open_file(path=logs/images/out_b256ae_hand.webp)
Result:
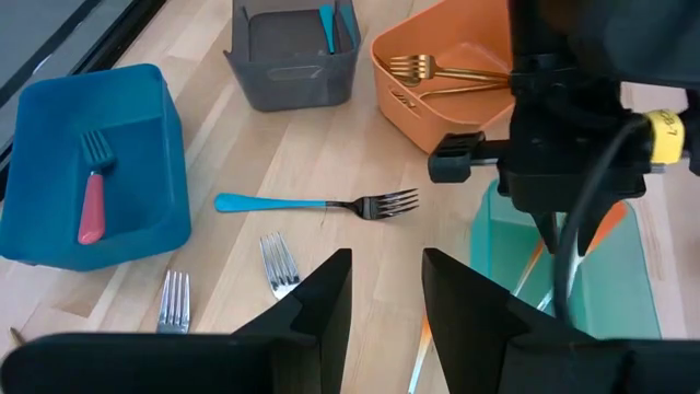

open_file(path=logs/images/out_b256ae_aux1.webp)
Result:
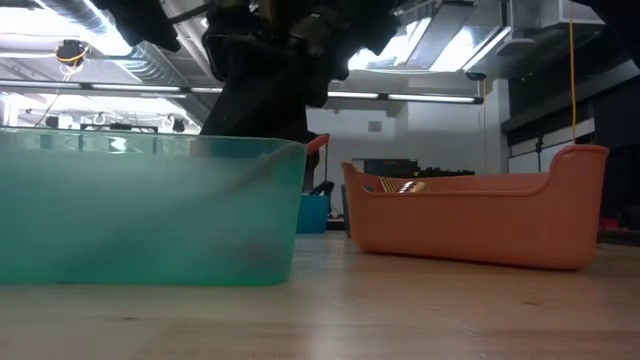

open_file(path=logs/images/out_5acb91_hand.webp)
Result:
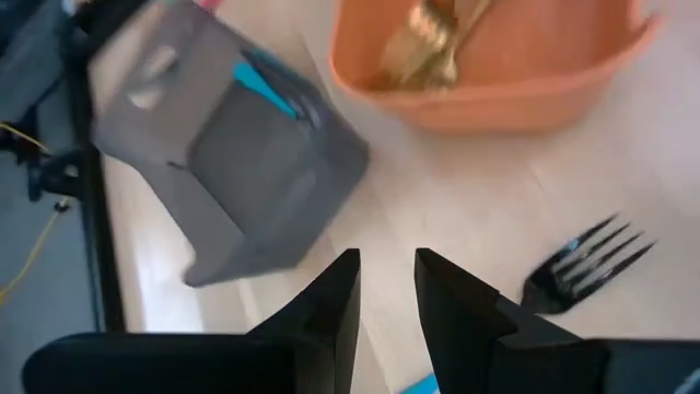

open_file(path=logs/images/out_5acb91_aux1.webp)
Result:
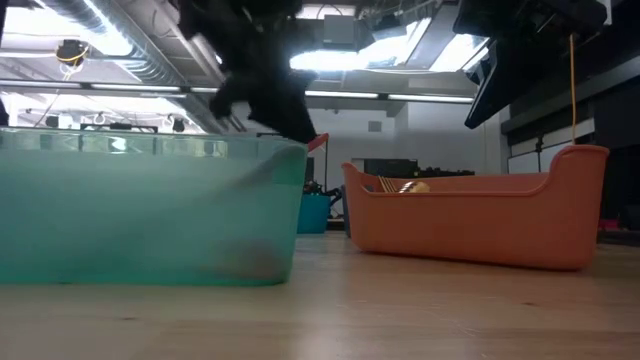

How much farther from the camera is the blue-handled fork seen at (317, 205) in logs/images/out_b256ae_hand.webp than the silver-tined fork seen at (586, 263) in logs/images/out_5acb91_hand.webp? 17.1 cm
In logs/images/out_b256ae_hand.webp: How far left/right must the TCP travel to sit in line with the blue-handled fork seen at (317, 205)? left: 4.7 cm
